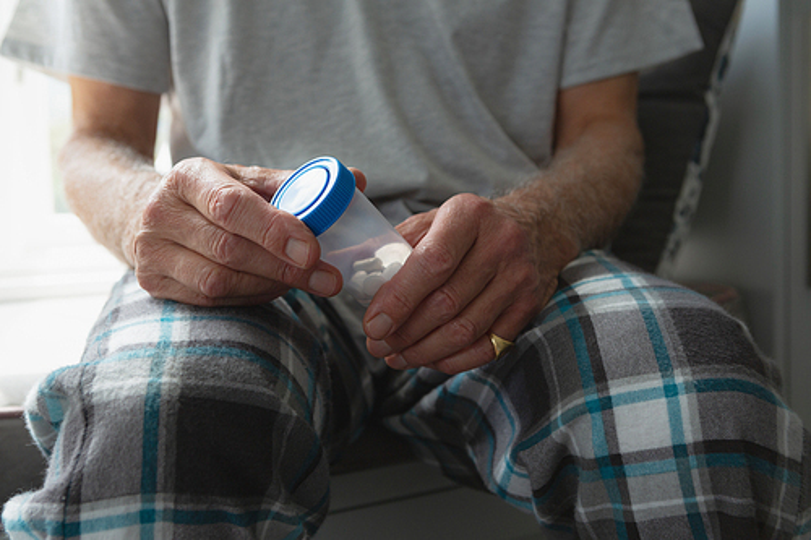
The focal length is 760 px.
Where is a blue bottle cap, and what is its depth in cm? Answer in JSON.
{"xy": [317, 193], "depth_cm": 35.0}
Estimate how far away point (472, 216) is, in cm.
39.9
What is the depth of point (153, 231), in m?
0.388
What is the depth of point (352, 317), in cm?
52.4
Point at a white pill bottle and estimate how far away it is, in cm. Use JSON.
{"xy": [344, 226], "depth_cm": 36.8}
